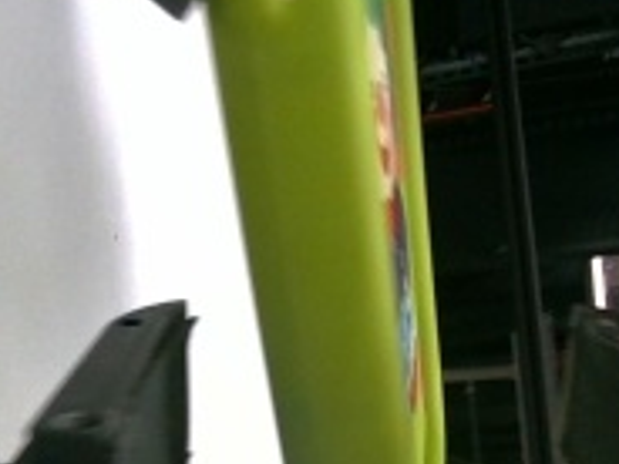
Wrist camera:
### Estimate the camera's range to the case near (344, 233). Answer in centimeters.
About 6.9 cm.

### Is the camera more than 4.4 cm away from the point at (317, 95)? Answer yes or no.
Yes.

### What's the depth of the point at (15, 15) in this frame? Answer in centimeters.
About 18.2 cm.

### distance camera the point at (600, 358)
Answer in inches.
About 3.6 in.

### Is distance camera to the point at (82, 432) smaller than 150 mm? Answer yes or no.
Yes.

